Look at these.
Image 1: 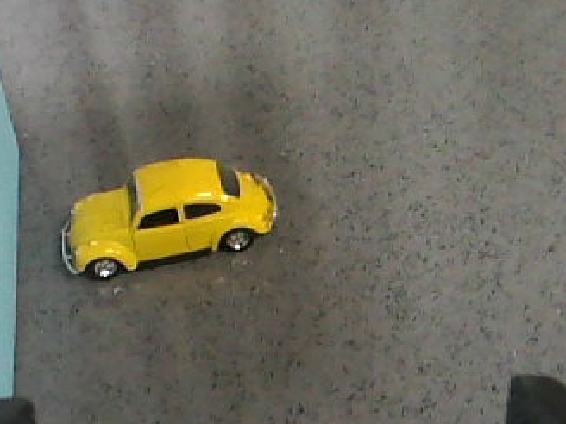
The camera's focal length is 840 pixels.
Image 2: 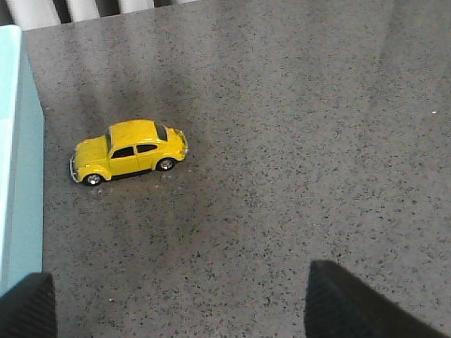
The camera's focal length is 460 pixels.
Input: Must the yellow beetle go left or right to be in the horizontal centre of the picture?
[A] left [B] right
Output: [B]
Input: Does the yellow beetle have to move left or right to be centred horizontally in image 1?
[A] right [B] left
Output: [A]
